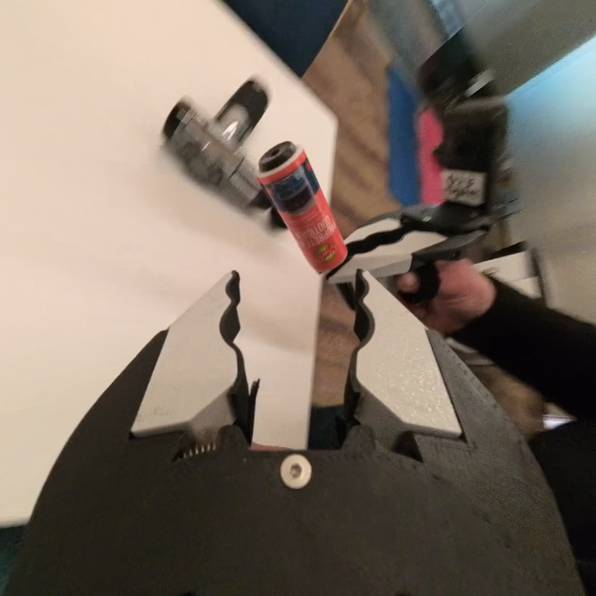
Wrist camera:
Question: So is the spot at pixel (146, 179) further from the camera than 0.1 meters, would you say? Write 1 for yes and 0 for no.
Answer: 1

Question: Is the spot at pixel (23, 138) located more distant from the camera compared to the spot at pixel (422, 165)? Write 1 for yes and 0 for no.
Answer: 0

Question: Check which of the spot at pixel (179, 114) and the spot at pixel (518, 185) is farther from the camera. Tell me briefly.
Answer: The spot at pixel (518, 185), by depth.

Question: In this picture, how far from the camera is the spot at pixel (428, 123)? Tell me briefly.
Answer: Roughly 3.34 meters from the viewpoint.

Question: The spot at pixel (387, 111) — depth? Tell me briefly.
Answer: Roughly 2.61 meters from the viewpoint.

